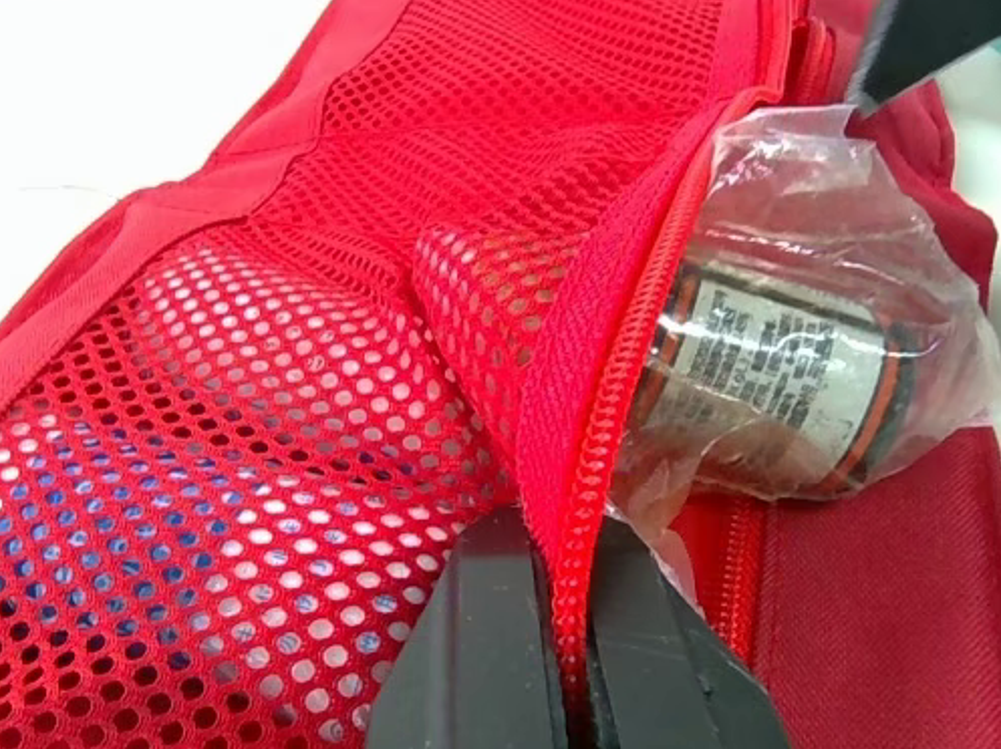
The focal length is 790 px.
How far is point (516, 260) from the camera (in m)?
0.115
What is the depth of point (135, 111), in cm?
24.9
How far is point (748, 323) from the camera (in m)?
0.110
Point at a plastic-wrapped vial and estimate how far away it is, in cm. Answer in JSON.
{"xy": [782, 361], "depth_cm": 11.0}
